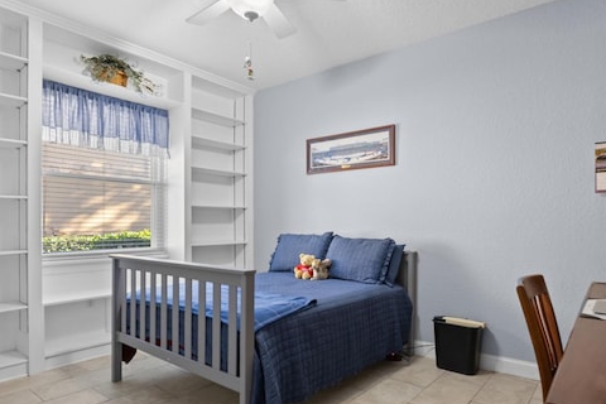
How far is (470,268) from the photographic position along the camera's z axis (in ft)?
9.86

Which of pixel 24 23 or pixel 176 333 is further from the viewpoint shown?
pixel 24 23

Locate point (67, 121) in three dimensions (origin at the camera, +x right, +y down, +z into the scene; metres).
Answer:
(-1.86, -0.63, 3.15)

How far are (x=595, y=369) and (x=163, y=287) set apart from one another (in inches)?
77.1

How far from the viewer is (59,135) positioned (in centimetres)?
310

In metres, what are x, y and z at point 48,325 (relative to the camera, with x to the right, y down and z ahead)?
(-1.98, 0.96, 3.01)

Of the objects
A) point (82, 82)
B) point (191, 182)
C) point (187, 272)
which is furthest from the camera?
point (191, 182)

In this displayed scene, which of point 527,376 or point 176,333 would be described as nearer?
point 176,333

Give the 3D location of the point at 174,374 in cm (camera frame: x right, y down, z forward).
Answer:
(-89, 119, 267)

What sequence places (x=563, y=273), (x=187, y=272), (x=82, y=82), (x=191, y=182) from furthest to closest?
(x=191, y=182) → (x=82, y=82) → (x=563, y=273) → (x=187, y=272)

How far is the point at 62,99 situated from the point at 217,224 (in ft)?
6.11

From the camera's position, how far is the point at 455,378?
2.70 meters

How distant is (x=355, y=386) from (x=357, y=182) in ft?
5.85

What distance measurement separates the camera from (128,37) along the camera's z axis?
3.24 m

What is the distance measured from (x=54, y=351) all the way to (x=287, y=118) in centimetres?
294

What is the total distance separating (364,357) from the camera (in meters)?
2.53

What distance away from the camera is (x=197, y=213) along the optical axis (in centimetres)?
412

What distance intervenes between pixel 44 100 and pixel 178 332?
7.02 ft

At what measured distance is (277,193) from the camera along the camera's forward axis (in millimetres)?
4291

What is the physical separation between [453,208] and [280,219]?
180cm

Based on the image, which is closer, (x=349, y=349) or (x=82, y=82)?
(x=349, y=349)

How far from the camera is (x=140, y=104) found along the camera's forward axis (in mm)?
3644

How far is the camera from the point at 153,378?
8.54 ft
